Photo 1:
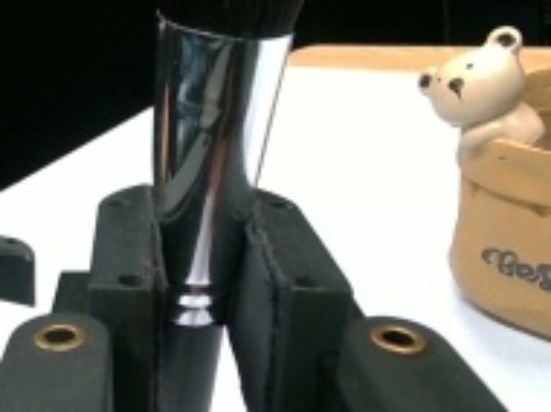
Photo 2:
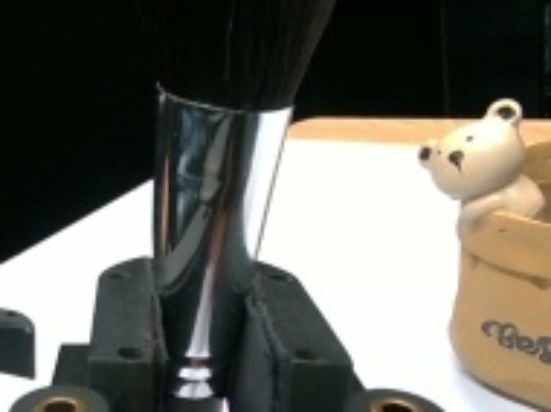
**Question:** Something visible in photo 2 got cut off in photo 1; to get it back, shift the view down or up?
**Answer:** up

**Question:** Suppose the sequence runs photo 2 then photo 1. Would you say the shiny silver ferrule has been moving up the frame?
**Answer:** yes

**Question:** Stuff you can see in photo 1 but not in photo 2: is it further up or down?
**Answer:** down

